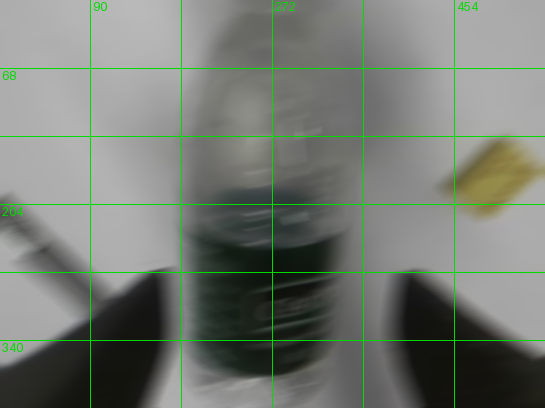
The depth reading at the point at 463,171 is 19.0 cm.
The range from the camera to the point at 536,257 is 21.2 cm.
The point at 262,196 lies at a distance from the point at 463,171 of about 9.5 cm.
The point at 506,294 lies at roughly 22.0 cm from the camera.
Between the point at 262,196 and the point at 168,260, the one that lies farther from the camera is the point at 168,260.
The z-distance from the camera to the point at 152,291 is 10.3 cm.
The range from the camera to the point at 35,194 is 18.1 cm.
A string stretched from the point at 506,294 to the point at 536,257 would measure 2.5 cm.
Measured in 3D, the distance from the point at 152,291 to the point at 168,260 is 9.8 cm.
